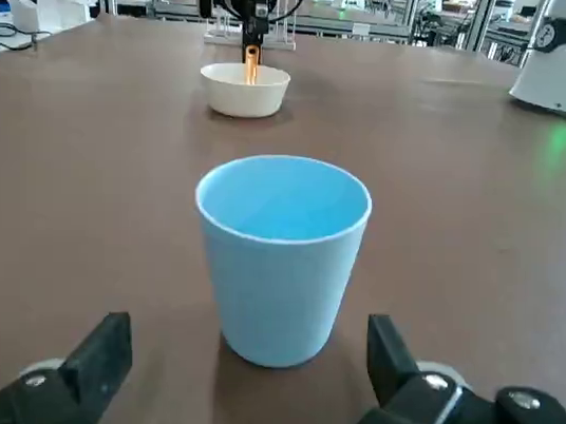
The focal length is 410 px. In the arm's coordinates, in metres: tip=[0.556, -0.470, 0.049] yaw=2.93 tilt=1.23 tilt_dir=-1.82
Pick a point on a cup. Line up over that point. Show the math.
Cup: pixel (284, 272)
Spot straight below the gripper: (245, 404)
Error right in the image: about 0.010 m
Error up in the image: about 0.008 m
Image right, in the arm's axes = (cos(yaw), sin(yaw)) = (cos(2.93), sin(2.93)) = (-0.978, 0.210)
Image up, in the arm's axes = (-sin(yaw), cos(yaw)) = (-0.210, -0.978)
Move = error right * image right + error up * image up = 0.010 * (-0.978, 0.210) + 0.008 * (-0.210, -0.978) = (-0.011, -0.006) m
New position = tip + move = (0.556, -0.470) + (-0.011, -0.006) = (0.545, -0.476) m
Length of the move = sqrt((-0.011)^2 + (-0.006)^2) = 0.013 m
Lined up before moving (within 0.02 m)? 0.013 < 0.02, so yes
